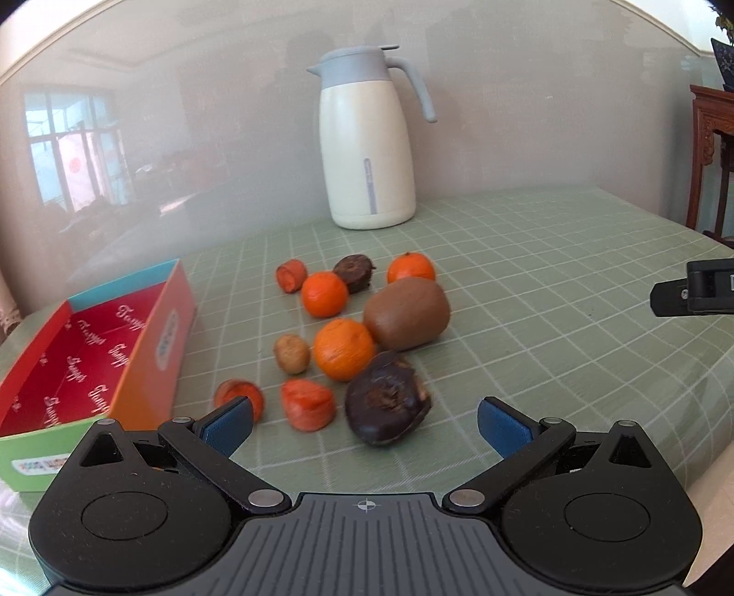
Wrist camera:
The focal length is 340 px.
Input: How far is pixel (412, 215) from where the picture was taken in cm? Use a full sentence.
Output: Pixel (412, 215) sits 47.8 cm from the camera.
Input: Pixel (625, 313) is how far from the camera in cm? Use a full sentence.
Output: The camera's distance to pixel (625, 313) comes out to 22.6 cm.
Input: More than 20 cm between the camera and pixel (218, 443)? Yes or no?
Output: No.
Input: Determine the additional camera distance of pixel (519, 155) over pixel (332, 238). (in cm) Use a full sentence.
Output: Relative to pixel (332, 238), pixel (519, 155) is further back by 10.8 cm.
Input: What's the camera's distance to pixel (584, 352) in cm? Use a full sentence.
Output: Pixel (584, 352) appears at a camera distance of 20.1 cm.
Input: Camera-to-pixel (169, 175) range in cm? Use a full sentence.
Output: Pixel (169, 175) appears at a camera distance of 45.8 cm.
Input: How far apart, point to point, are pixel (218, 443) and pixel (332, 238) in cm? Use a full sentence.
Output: The distance separating pixel (218, 443) and pixel (332, 238) is roughly 38.1 cm.
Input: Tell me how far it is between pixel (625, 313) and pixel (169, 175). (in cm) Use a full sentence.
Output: As the crow flies, pixel (625, 313) to pixel (169, 175) is 63.0 cm.
